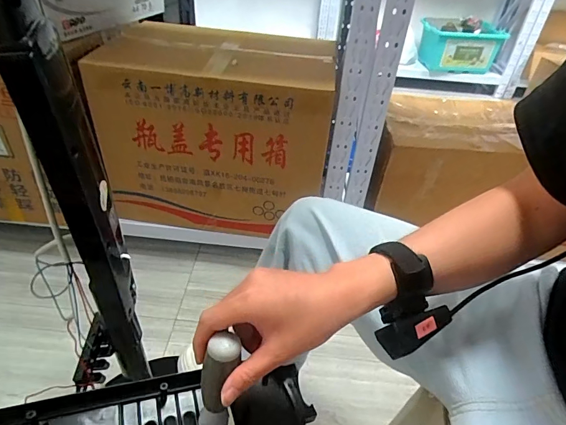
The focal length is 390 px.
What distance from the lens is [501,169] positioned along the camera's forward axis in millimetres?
1034

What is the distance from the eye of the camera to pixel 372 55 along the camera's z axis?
31.88 inches

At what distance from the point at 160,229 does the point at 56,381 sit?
474 mm

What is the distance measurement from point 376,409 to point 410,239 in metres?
0.713

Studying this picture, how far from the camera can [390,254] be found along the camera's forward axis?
359 millimetres

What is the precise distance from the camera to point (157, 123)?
97.2 centimetres

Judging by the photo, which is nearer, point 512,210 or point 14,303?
point 512,210

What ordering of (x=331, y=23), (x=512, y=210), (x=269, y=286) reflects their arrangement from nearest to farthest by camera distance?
1. (x=269, y=286)
2. (x=512, y=210)
3. (x=331, y=23)

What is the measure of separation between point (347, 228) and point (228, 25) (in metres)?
2.359

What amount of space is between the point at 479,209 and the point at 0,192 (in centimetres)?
125.7

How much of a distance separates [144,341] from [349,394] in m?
0.551

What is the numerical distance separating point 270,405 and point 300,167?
26.87 inches

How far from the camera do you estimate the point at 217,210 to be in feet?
3.696

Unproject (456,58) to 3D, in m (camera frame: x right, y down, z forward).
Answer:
(1.077, -0.956, 2.412)

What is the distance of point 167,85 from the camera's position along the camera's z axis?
89.9 centimetres

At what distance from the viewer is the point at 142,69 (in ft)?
2.895

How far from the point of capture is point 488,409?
362 millimetres

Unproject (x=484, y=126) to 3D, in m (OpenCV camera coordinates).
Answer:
(0.593, -0.255, 1.148)

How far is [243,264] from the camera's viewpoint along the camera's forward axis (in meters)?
1.262

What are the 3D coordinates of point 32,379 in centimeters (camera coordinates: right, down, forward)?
(-59.1, 39.4, 91.5)

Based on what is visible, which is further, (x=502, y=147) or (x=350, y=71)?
(x=502, y=147)

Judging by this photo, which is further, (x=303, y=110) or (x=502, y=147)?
(x=502, y=147)

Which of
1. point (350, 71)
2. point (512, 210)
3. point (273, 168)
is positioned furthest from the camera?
point (273, 168)
